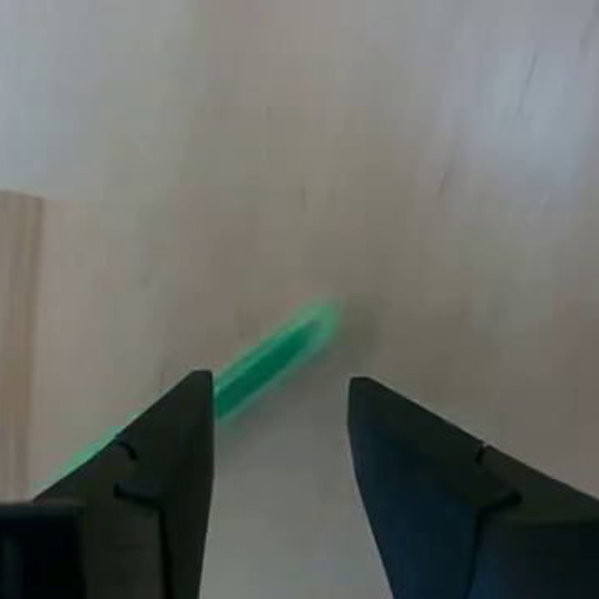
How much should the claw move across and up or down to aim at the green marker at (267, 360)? 0.4 centimeters to the left / 0.6 centimeters up
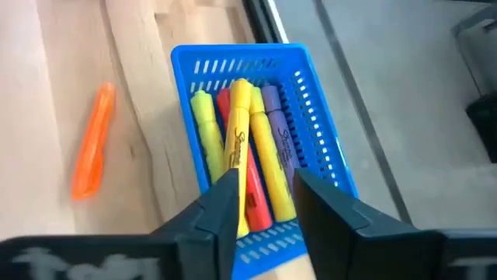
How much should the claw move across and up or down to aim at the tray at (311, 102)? 4.2 centimeters to the right / 1.0 centimeters up
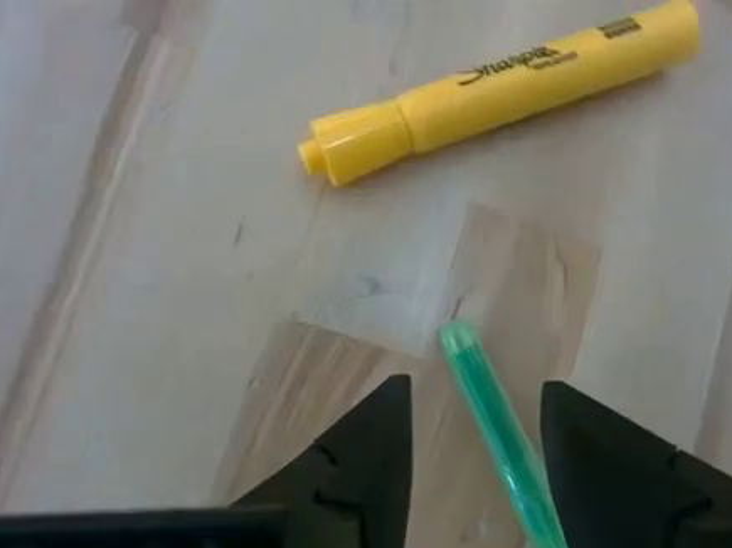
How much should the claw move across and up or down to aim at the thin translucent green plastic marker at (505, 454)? 0.9 centimeters to the right / 3.0 centimeters down
